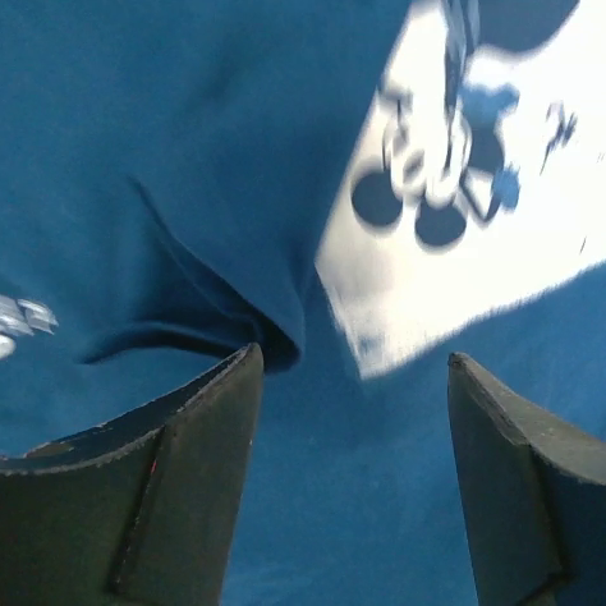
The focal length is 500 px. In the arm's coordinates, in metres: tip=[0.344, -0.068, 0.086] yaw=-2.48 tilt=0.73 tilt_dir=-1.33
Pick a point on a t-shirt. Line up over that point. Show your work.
T-shirt: at (366, 184)
Where the gripper would land: (304, 308)
Offset right in the image ≈ 0.029 m
Offset up in the image ≈ 0.052 m
Image right, in the arm's axes = (cos(yaw), sin(yaw)) = (cos(-2.48), sin(-2.48)) = (-0.789, -0.614)
Image up, in the arm's axes = (-sin(yaw), cos(yaw)) = (0.614, -0.789)
Move = offset right × image right + offset up × image up = 0.029 × (-0.789, -0.614) + 0.052 × (0.614, -0.789) = (0.009, -0.059) m
New position = tip + move = (0.344, -0.068) + (0.009, -0.059) = (0.353, -0.127) m
Length of the move = √(0.009² + (-0.059)²) = 0.060 m
Lined up before moving (within 0.02 m)? 0.060 ≥ 0.02, so no
